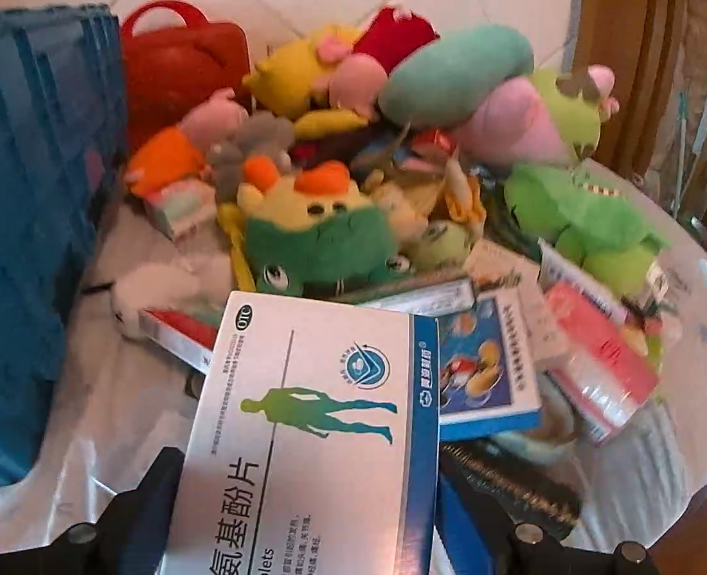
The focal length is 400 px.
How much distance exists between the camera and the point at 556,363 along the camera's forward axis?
0.782 feet

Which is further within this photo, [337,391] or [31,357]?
[31,357]

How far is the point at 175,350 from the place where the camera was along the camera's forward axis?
0.831 feet

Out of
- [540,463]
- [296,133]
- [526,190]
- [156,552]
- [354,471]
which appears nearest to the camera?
[156,552]

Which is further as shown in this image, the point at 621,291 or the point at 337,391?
the point at 621,291

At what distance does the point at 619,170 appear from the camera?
1098 mm

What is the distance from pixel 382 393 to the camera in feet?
0.370

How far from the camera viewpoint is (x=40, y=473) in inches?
7.68

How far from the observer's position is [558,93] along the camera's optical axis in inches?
14.00

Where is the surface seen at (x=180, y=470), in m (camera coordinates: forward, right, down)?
(0.094, -0.048, 0.050)

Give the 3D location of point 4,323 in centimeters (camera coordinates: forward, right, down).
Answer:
(14.8, -18.2, 1.0)

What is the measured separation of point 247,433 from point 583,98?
0.459 meters

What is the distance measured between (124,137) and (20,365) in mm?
392

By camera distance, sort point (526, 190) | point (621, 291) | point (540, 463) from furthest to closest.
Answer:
point (526, 190) > point (621, 291) > point (540, 463)

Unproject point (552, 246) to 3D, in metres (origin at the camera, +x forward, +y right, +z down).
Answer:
(0.429, 0.237, -0.056)

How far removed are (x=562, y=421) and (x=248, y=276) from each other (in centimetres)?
26.2

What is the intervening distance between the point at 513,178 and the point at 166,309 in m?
0.390

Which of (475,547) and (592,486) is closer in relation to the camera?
(475,547)

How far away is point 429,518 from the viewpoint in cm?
9.2

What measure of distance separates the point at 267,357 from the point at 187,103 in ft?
2.030

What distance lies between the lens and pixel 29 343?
0.173m

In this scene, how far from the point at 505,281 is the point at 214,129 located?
38.0cm

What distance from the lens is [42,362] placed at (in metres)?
0.186
